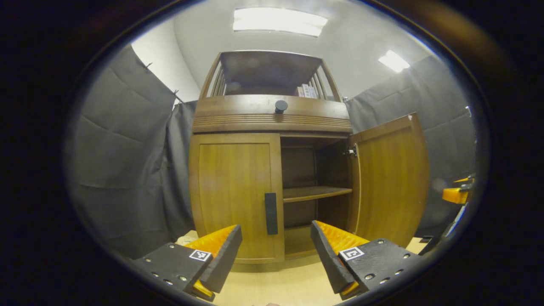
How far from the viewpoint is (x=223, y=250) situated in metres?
0.09

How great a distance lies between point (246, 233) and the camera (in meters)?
0.36

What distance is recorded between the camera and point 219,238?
0.10 meters

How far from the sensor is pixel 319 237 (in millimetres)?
105

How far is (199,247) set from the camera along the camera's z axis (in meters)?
0.08

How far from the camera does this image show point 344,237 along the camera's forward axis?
0.09 meters

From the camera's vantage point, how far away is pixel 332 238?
95mm

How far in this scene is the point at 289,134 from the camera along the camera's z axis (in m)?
0.42
